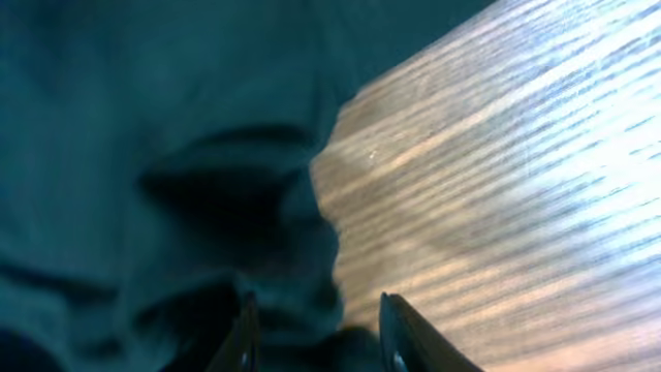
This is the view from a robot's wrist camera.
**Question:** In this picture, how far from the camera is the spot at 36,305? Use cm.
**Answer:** 17.4

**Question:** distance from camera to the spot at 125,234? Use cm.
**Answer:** 15.2

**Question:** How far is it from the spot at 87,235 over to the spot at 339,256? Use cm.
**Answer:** 11.8

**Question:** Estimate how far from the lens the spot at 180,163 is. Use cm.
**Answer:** 13.7

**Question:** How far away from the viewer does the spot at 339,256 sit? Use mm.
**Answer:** 141

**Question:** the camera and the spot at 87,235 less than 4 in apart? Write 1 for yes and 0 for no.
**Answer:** 0

